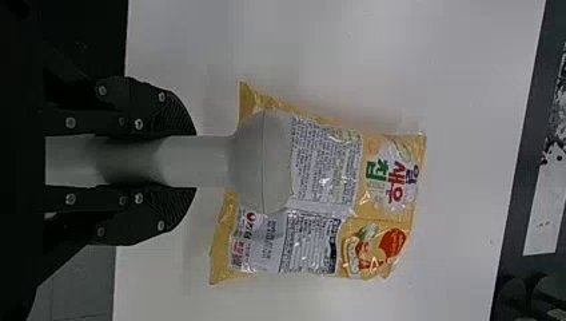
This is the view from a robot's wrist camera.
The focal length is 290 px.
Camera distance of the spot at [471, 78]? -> 42.6 cm.
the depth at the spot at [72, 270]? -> 90.8 cm.
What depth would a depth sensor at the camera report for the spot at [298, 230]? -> 27.4 cm.
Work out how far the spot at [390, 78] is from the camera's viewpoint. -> 36.8 cm.
